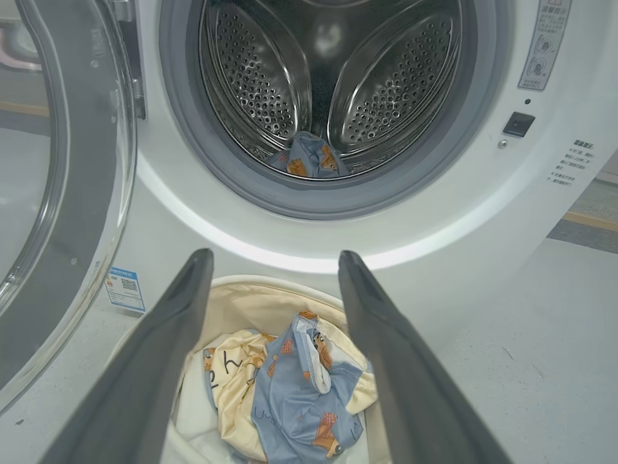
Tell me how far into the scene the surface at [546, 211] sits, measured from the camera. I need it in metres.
Approximately 0.364 m.

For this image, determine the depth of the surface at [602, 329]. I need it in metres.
Approximately 0.853 m.

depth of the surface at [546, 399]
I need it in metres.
Approximately 0.652 m.

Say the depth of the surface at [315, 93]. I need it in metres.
Approximately 0.679 m.

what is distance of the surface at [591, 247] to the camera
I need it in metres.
Approximately 1.180 m.

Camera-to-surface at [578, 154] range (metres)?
Approximately 0.322 m.

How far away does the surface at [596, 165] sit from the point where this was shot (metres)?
Approximately 0.329 m.

